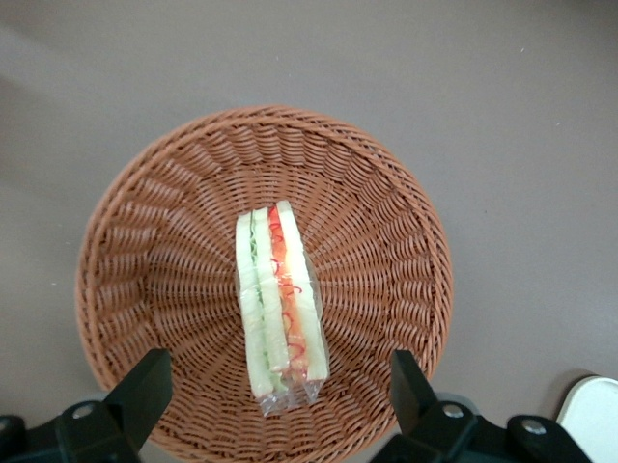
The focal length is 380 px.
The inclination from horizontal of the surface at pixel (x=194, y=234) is 4°.
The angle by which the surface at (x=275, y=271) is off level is 40°.
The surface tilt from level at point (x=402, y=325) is 65°.
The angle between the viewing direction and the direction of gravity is 4°.
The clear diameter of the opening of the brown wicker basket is 26.4 centimetres.
